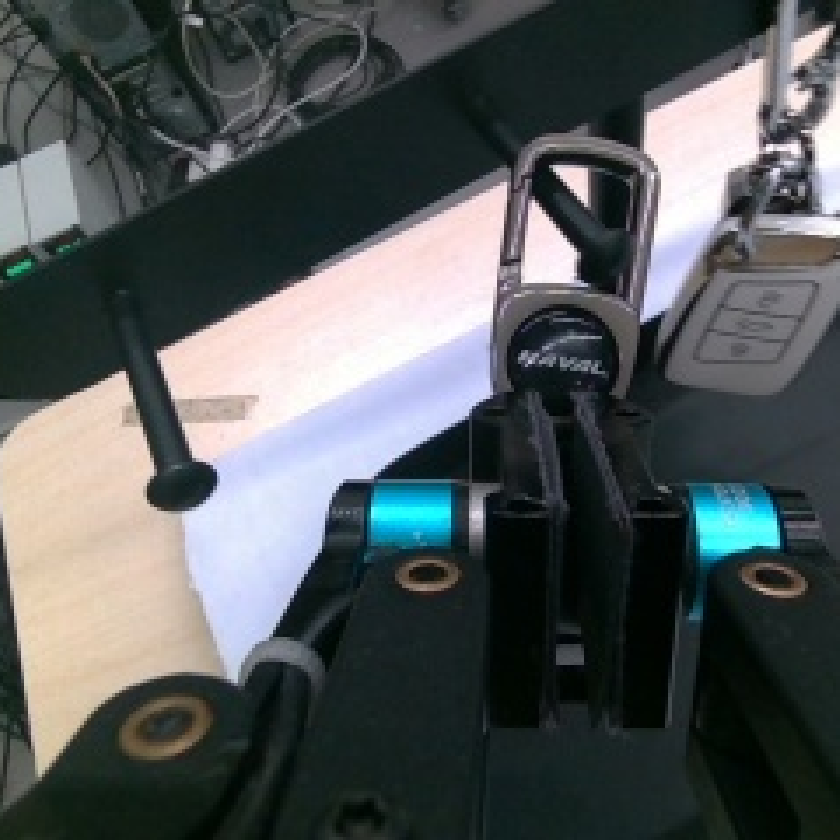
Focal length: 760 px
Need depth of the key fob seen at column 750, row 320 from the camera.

It's roughly 7.4 in from the lens.

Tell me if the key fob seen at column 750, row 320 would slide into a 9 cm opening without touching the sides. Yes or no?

Yes.

